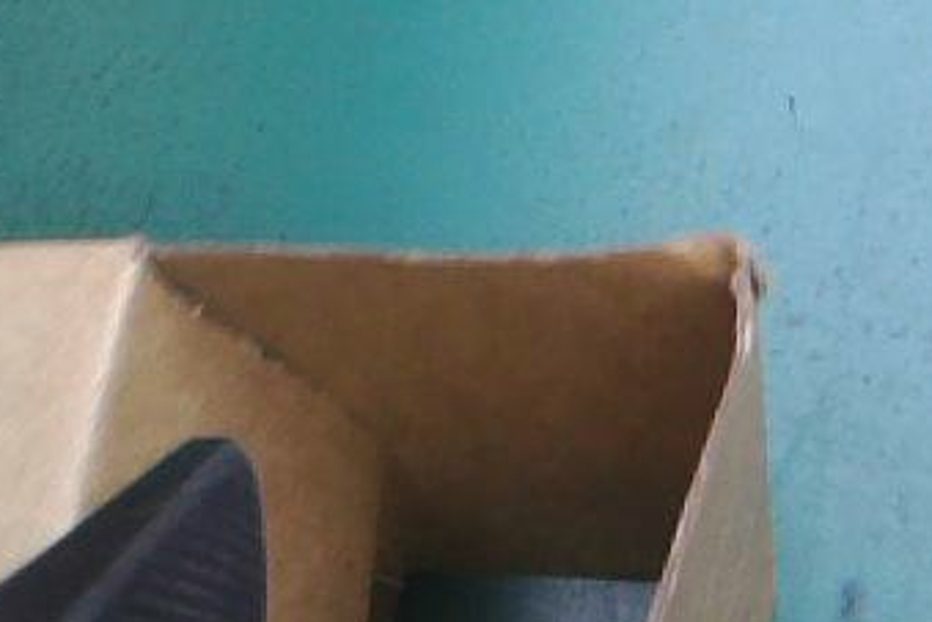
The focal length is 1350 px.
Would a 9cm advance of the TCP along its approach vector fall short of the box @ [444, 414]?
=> Yes
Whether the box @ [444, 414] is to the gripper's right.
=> No
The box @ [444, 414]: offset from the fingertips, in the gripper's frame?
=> 3.9cm to the left, 7.7cm down and 15.2cm forward
